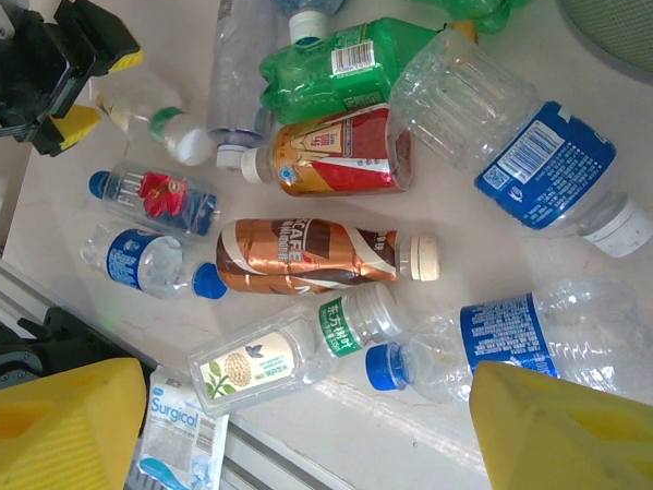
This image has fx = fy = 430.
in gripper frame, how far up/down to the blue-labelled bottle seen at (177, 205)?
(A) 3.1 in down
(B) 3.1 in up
A
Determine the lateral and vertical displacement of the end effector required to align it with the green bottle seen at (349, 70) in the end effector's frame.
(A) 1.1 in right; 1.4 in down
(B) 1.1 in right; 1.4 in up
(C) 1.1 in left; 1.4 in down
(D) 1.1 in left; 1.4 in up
B
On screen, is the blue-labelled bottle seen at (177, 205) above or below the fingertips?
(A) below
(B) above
B
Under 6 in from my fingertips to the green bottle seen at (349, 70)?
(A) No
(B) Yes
A
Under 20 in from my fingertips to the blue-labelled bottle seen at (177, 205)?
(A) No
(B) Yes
B
